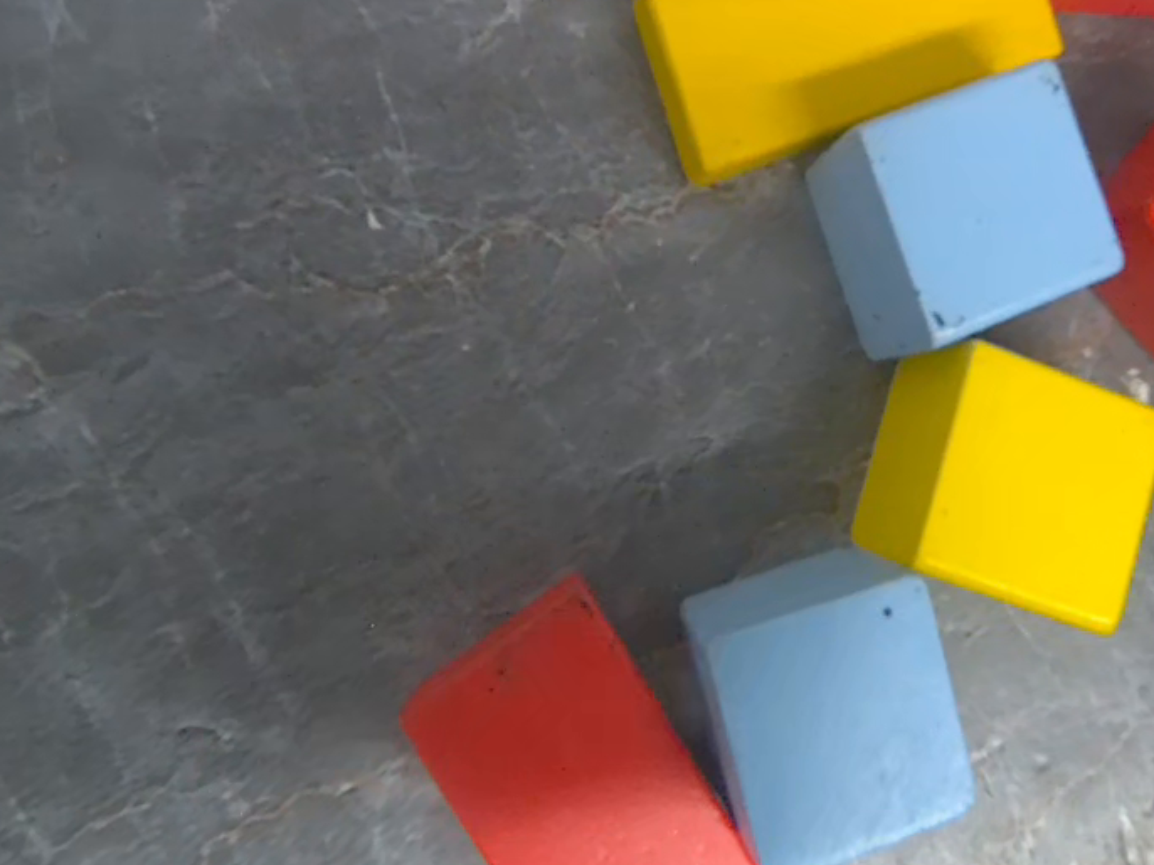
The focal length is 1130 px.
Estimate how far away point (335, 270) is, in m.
0.163
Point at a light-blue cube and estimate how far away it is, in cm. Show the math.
Location: (836, 727)
Edge pixels: (715, 747), (950, 675)
Size in pixels = sqrt((950 - 715)^2 + (747 - 675)^2) = 246 px
Actual size: about 3.1 cm
Distance from the camera = focal length * actual size / size in pixels = 1130 * 3.1 / 246 = 14.2 cm
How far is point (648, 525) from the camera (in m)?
0.170
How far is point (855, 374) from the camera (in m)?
0.177
